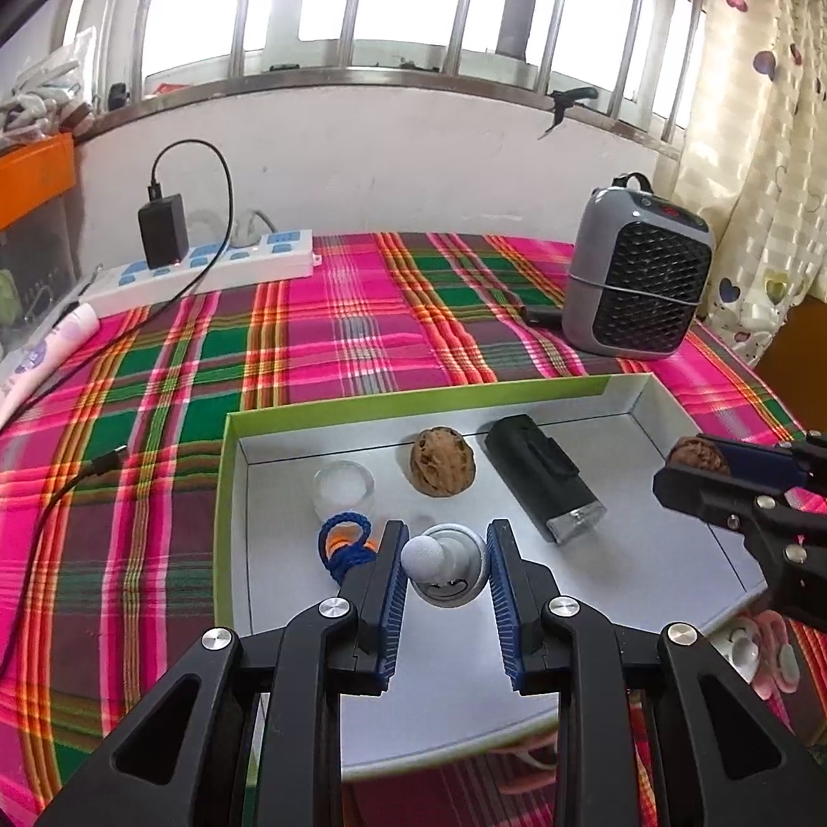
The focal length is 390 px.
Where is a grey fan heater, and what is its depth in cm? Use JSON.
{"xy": [638, 280], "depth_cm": 23.5}
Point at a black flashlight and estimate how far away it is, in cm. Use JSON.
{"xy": [542, 477], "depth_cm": 17.2}
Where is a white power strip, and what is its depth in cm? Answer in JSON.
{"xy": [256, 267], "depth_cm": 30.0}
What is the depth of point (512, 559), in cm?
9.8
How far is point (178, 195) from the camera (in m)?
0.255
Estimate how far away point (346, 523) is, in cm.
14.3
